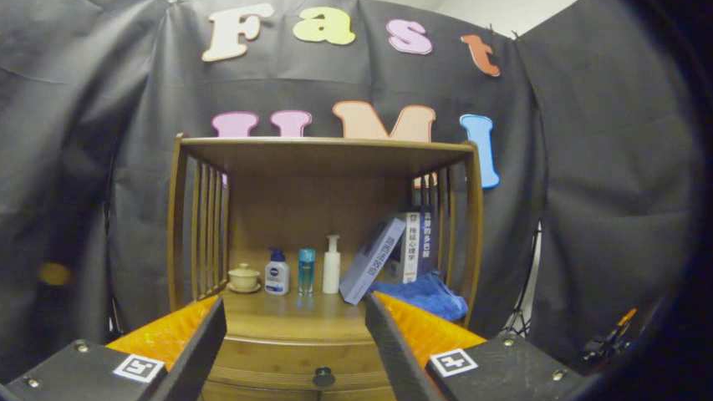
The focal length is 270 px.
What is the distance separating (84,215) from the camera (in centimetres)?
46.2

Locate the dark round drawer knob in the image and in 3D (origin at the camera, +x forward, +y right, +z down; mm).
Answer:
(323, 377), at (357, -35, 331)

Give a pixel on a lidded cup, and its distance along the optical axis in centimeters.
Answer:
[243,278], 61.3 centimeters

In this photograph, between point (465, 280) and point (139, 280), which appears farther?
point (139, 280)

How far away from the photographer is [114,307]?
531 mm

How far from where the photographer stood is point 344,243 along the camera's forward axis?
0.777m

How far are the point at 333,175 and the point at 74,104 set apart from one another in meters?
0.775

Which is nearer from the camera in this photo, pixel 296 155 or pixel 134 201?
pixel 296 155

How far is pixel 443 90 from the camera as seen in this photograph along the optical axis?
96.5 centimetres

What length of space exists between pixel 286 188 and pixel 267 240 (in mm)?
179

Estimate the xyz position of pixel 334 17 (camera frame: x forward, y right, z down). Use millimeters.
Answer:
(917, -39, -892)

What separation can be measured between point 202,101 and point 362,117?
544 mm

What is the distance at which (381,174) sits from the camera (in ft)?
2.436

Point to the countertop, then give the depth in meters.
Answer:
(291,308), 0.556 meters

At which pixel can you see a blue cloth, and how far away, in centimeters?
[420,296], 51.4 centimeters

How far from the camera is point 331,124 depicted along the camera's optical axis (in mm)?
848

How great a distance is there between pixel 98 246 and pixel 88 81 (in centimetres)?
55.6

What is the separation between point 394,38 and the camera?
3.175 feet

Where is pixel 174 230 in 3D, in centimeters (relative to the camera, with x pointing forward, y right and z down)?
(37.6, -29.5, 5.9)

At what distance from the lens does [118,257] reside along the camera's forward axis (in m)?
0.549
